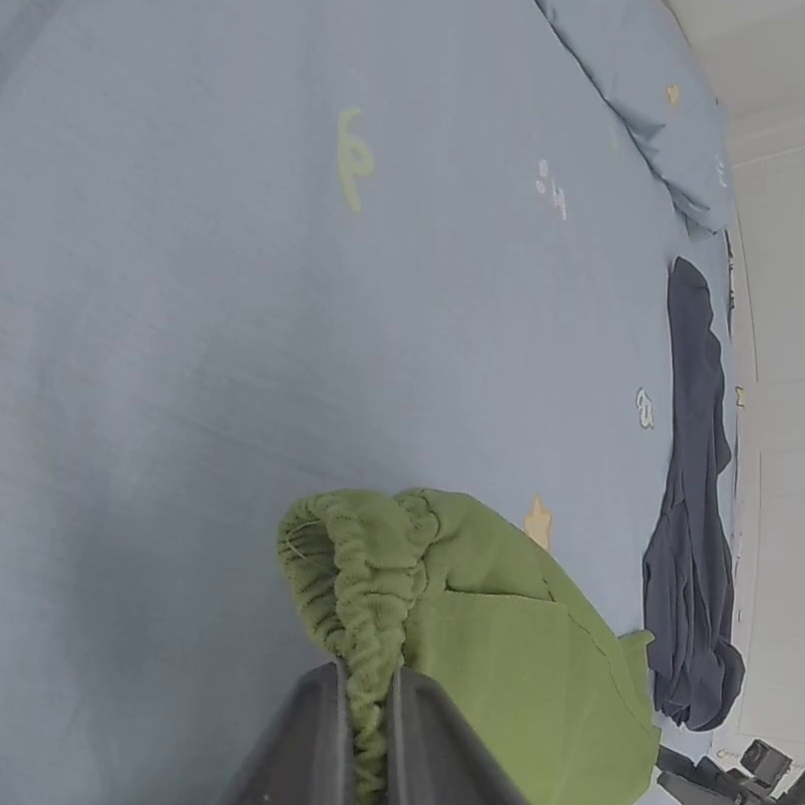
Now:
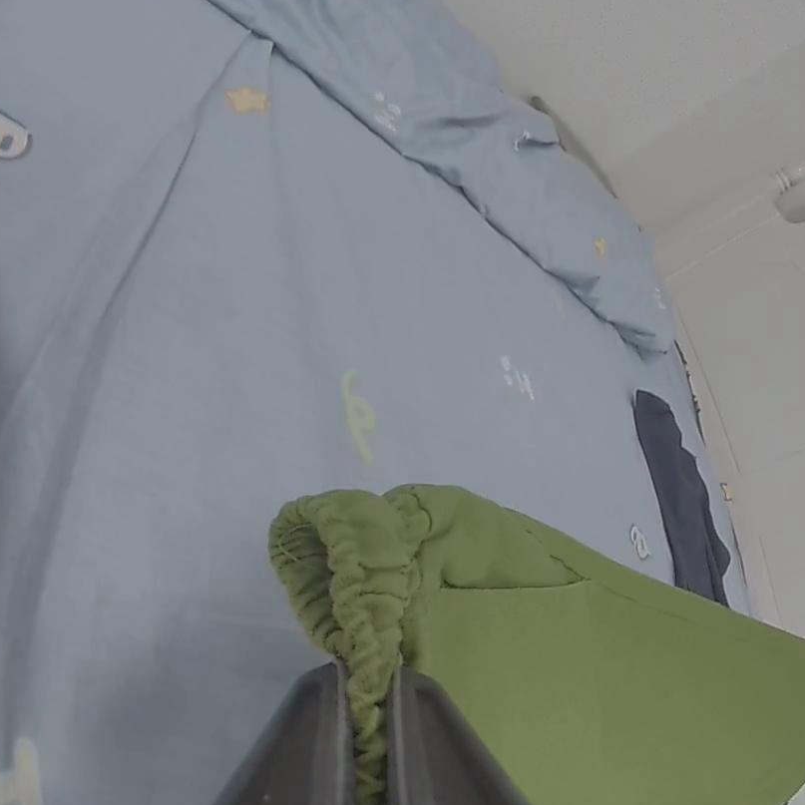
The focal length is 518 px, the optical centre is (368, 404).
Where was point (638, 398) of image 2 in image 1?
[677, 266]
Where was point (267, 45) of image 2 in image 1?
out of view
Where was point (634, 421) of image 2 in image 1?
[668, 289]
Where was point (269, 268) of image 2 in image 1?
out of view
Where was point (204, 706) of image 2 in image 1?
[83, 434]
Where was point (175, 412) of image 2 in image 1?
[118, 88]
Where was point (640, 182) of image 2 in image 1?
[726, 64]
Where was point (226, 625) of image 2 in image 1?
[131, 342]
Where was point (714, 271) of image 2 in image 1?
[783, 173]
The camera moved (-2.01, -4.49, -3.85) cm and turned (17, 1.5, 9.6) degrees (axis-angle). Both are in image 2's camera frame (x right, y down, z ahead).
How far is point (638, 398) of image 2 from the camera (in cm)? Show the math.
Same point in image 1: (677, 266)
Lens distortion: too large to triangulate
Depth by eye ≈ 64.0 cm
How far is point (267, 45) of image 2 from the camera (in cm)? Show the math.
Same point in image 1: out of view, so can't triangulate
Depth by eye ≈ 38.4 cm
